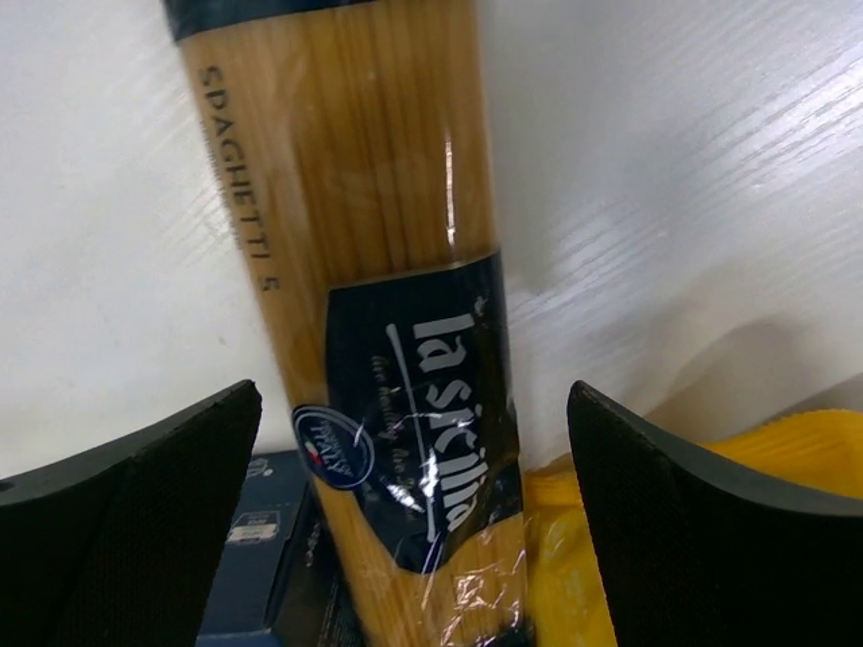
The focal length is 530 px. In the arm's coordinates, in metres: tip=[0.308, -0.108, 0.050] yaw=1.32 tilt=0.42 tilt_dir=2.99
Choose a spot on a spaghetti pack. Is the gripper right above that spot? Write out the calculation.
Spaghetti pack: pixel (391, 270)
Spot straight below the gripper: (410, 384)
Error right in the image ≈ -0.004 m
Error up in the image ≈ 0.033 m
Image right, in the arm's axes = (cos(yaw), sin(yaw)) = (cos(1.32), sin(1.32)) = (0.248, 0.969)
Image up, in the arm's axes = (-sin(yaw), cos(yaw)) = (-0.969, 0.248)
Move = error right × image right + error up × image up = -0.004 × (0.248, 0.969) + 0.033 × (-0.969, 0.248) = (-0.033, 0.004) m
Target = tip + move = (0.308, -0.108) + (-0.033, 0.004) = (0.275, -0.104) m
Distance to move = √((-0.033)² + 0.004²) = 0.033 m
Lined up (within 0.02 m)? 0.033 ≥ 0.02, so no
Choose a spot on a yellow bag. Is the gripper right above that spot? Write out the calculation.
Yellow bag: pixel (809, 458)
Spot straight below the gripper: (410, 384)
Error right in the image ≈ 0.106 m
Error up in the image ≈ -0.009 m
Image right, in the arm's axes = (cos(yaw), sin(yaw)) = (cos(1.32), sin(1.32)) = (0.248, 0.969)
Image up, in the arm's axes = (-sin(yaw), cos(yaw)) = (-0.969, 0.248)
Move = error right × image right + error up × image up = 0.106 × (0.248, 0.969) + (-0.009) × (-0.969, 0.248) = (0.035, 0.100) m
Target = tip + move = (0.308, -0.108) + (0.035, 0.100) = (0.343, -0.008) m
Distance to move = √(0.035² + 0.100²) = 0.106 m
Lined up (within 0.02 m)? 0.106 ≥ 0.02, so no
